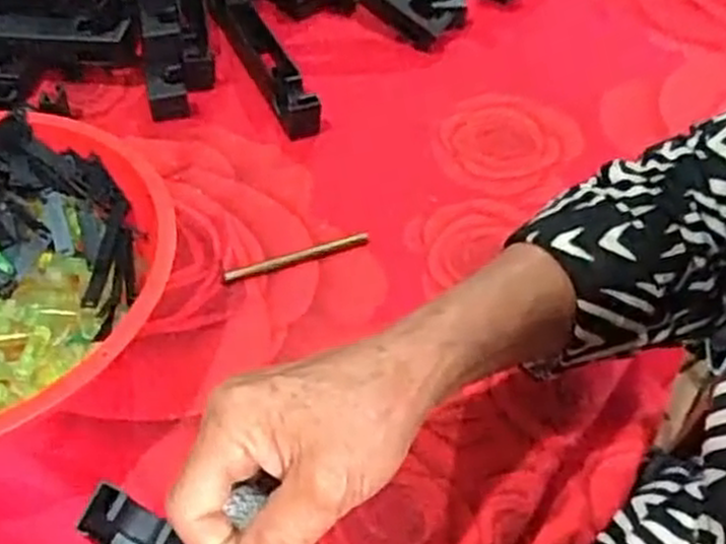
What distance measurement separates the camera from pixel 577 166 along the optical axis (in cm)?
59.0

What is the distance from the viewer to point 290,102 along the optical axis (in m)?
0.591

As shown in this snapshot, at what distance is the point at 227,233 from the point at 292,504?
27.1 cm

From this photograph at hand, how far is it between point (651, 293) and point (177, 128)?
371 mm

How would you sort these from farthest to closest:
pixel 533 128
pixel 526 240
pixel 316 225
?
1. pixel 533 128
2. pixel 316 225
3. pixel 526 240

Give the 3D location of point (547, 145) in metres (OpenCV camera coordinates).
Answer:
(0.129, -0.090, 0.597)

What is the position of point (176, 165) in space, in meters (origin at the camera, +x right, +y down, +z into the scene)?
(-0.135, -0.077, 0.571)

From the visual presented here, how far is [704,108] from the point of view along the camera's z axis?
25.39 inches

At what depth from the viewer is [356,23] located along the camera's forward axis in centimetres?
71.0

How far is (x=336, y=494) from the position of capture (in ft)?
0.941

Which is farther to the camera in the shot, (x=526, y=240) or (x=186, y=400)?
(x=186, y=400)

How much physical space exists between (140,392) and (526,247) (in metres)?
0.213

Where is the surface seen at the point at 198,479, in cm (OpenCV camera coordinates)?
(-6.0, 7.6, 28.8)

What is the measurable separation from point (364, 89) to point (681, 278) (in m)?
0.325

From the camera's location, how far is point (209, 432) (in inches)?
11.28

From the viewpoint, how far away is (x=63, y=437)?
0.403 meters

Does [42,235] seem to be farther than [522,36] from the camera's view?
No

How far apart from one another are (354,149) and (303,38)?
0.155 metres

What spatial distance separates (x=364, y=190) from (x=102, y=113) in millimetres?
226

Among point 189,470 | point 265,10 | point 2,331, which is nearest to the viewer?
point 189,470

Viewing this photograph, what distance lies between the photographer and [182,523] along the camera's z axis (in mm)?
294

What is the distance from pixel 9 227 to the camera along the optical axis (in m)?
0.445

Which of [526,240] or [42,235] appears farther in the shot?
[42,235]
